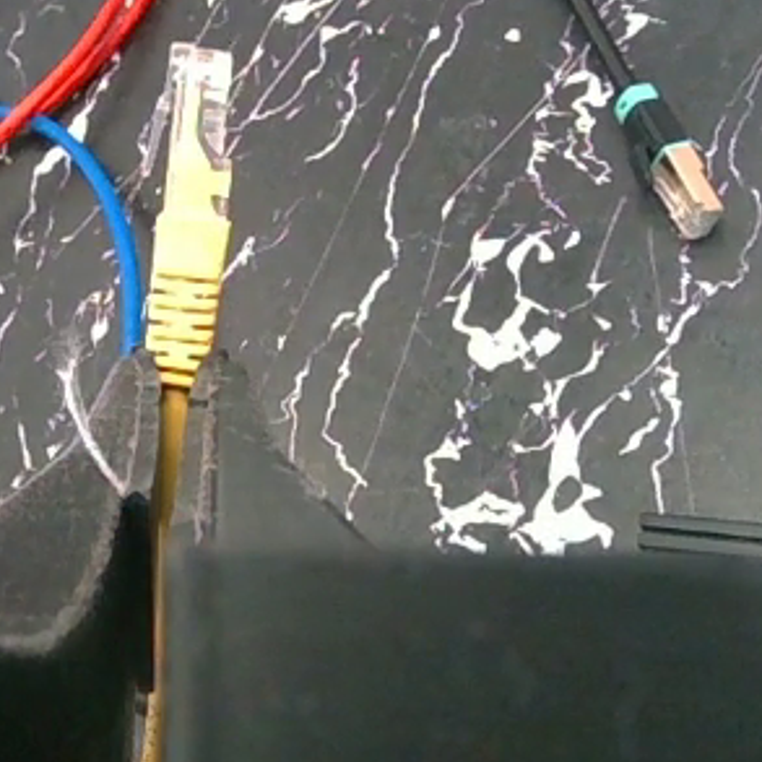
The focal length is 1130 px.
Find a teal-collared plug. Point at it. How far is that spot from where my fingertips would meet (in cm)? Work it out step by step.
Where the fingertips would meet: pixel (181, 387), depth ≈ 14.9 cm
Teal-collared plug: pixel (672, 165), depth ≈ 29.0 cm
Ahead = object depth - fingertip depth = 29.0 - 14.9 = 14.1 cm
Right of the fingertips ≈ 11.9 cm
Down from the fingertips ≈ -4.0 cm
Total distance = sqrt(ahead^2 + right^2 + down^2) = sqrt(14.1^2 + 11.9^2 + (-4.0)^2) = 18.9 cm
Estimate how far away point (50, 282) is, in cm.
39.5
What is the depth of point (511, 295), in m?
0.309
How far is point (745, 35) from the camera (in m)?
0.311
